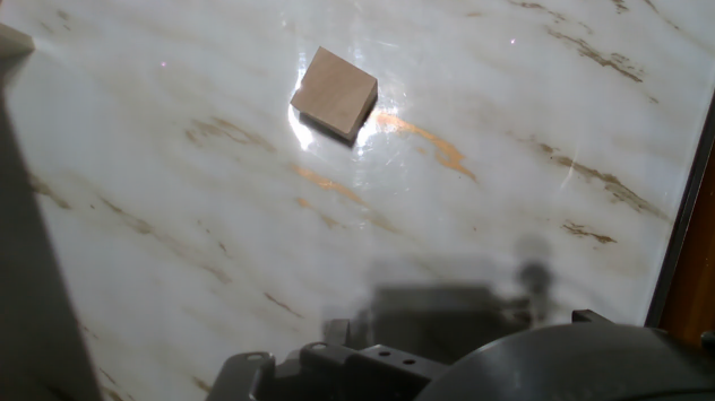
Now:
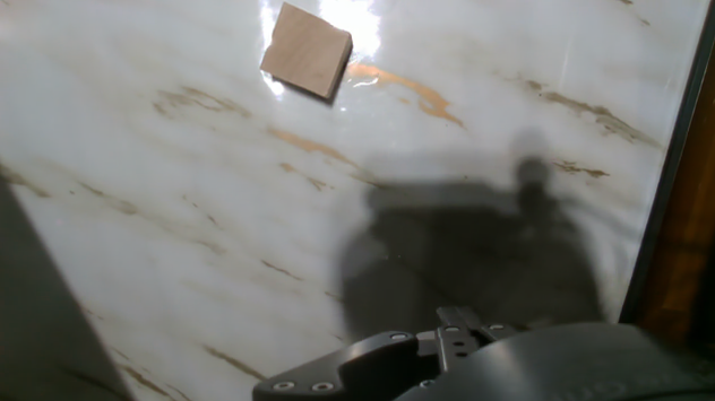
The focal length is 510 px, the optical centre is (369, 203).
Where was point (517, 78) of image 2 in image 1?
[530, 140]
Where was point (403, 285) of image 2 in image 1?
[404, 334]
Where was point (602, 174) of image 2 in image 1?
[609, 240]
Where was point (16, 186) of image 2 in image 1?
[40, 196]
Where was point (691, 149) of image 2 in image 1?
[698, 224]
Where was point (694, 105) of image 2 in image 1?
[700, 182]
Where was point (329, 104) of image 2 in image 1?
[350, 146]
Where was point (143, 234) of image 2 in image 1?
[153, 254]
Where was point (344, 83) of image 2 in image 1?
[366, 127]
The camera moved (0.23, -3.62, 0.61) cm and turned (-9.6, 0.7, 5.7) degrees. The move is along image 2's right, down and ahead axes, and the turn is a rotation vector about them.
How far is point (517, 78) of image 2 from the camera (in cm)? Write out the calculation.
In image 1: (530, 140)
Lens distortion: small
Corrected for the turn = (530, 140) rotated by (9.6, -0.7, -5.7) degrees = (518, 35)
Disparity in y = 35 − 78 = -43 px
Pixels from centre = 35 − 203 = -168 px
Depth = (focal length × move down − pixels from centre × move ahead) ÷ disparity = (510 × (-3.62) − (-168) × 0.61) ÷ (-43) = (-1846.2 − (-102.48)) ÷ (-43) = -1743.72 ÷ (-43) = 40.6 cm
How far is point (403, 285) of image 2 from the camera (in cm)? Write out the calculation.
In image 1: (404, 334)
Lens distortion: small
Corrected for the turn = (404, 334) rotated by (9.6, -0.7, -5.7) degrees = (405, 242)
Disparity in y = 242 − 285 = -43 px
Pixels from centre = 242 − 203 = 39 px
Depth = (focal length × move down − pixels from centre × move ahead) ÷ disparity = (510 × (-3.62) − 39 × 0.61) ÷ (-43) = (-1846.2 − 23.79) ÷ (-43) = -1869.99 ÷ (-43) = 43.5 cm
